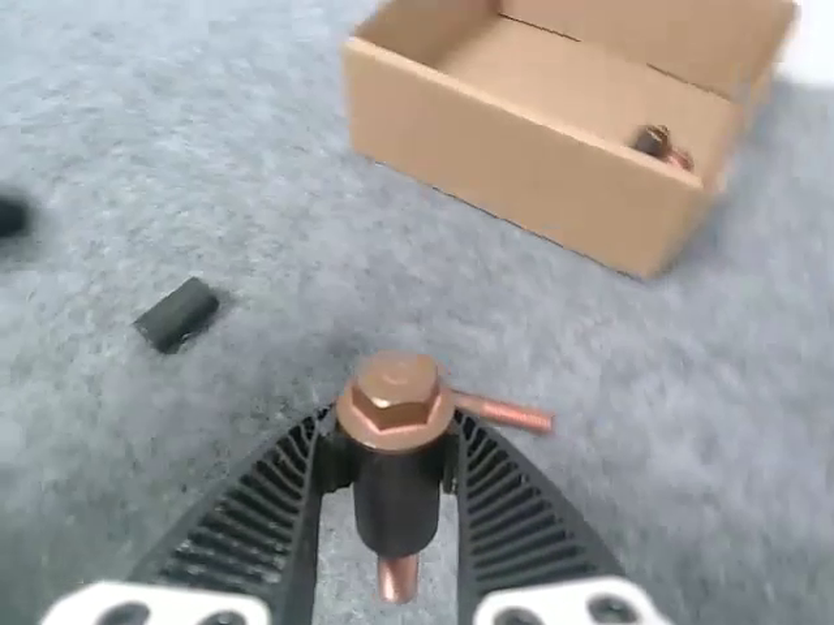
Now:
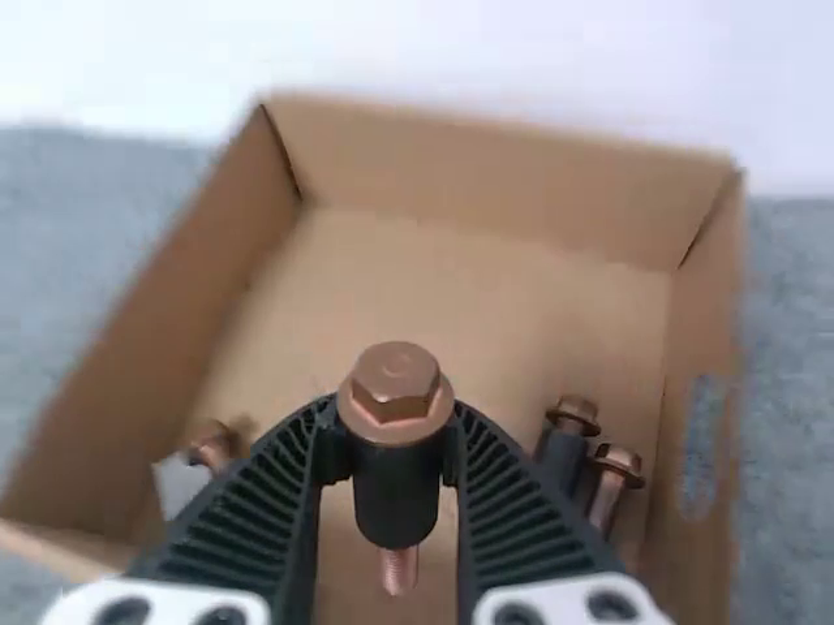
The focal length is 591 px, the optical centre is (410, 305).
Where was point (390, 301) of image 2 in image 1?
[535, 67]
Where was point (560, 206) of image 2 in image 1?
[668, 26]
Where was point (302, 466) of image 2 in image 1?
on the gripper
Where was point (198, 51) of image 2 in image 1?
out of view
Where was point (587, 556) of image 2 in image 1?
on the gripper
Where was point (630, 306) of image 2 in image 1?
[698, 104]
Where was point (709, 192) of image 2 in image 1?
[768, 22]
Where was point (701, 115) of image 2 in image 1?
out of view
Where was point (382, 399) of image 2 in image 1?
moved
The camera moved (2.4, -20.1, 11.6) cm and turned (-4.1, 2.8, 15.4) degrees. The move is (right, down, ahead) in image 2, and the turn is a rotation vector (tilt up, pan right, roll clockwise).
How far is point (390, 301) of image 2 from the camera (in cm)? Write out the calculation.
Match in image 1: (535, 67)
Lens distortion: small
Without the rotation = (535, 67) rotated by (4.1, -2.8, -15.4) degrees = (434, -3)
Shift in y = -3 - 301 = -304 px
Pixels from centre = -3 - 305 = -308 px
Depth = (focal length * move down - pixels from centre * move ahead) / shift = (591 * (-20.1) - (-308) * 11.6) / (-304) = (-11879.1 - (-3572.8)) / (-304) = -8306.3 / (-304) = 27.3 cm
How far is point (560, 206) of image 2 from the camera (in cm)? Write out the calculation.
Match in image 1: (668, 26)
Lens distortion: small
Without the rotation = (668, 26) rotated by (4.1, -2.8, -15.4) degrees = (554, -79)
Shift in y = -79 - 206 = -285 px
Pixels from centre = -79 - 305 = -384 px
Depth = (focal length * move down - pixels from centre * move ahead) / shift = (591 * (-20.1) - (-384) * 11.6) / (-285) = (-11879.1 - (-4454.4)) / (-285) = -7424.7 / (-285) = 26.1 cm
